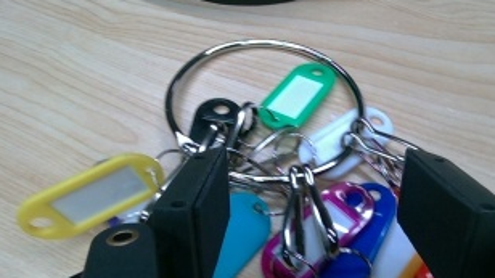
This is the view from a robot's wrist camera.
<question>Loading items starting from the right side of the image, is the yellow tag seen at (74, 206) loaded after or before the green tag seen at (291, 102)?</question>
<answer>After</answer>
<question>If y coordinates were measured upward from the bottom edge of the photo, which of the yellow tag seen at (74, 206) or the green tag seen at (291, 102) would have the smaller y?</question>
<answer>The yellow tag</answer>
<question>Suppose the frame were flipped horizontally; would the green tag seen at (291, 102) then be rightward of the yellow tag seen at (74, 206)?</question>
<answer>No</answer>
